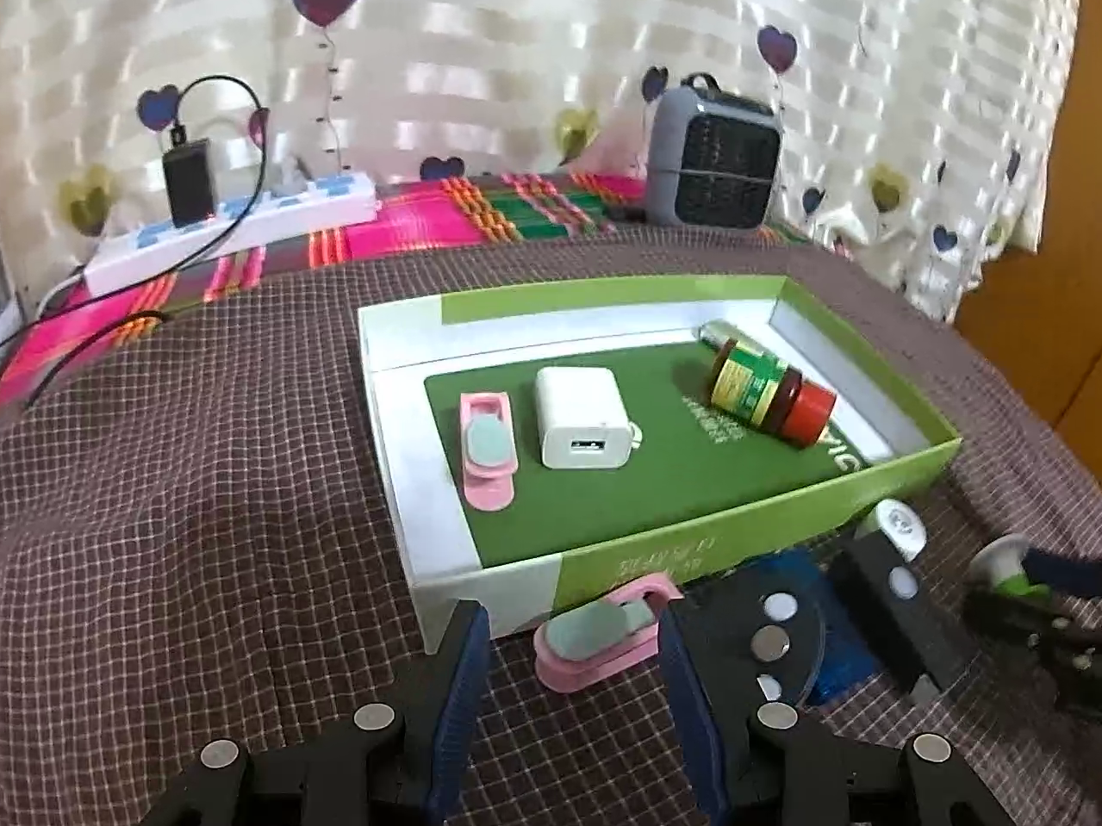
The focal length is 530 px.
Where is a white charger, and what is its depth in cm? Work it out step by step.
Position in the image: (582, 423)
Endpoints: (538, 418), (627, 418)
Size in pixels = 627 − 538 = 89 px
Real size ≈ 3.3 cm
Depth = focal length × real size ÷ size in pixels = 530 × 3.3 ÷ 89 = 19.7 cm
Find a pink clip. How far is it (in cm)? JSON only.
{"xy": [487, 485], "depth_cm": 18.5}
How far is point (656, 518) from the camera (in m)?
0.19
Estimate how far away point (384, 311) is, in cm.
21.1
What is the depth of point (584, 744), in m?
0.13
